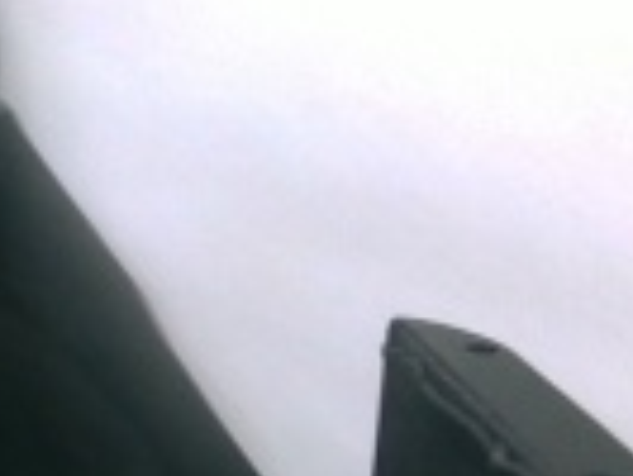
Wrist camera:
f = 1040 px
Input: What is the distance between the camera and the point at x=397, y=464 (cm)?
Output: About 9.6 cm
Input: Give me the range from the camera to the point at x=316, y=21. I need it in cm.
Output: About 22.0 cm
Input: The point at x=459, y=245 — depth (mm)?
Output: About 189 mm
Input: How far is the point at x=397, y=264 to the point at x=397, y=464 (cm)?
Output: About 8.9 cm
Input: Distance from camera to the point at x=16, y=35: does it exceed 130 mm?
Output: Yes
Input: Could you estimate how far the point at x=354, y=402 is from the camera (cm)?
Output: About 16.6 cm
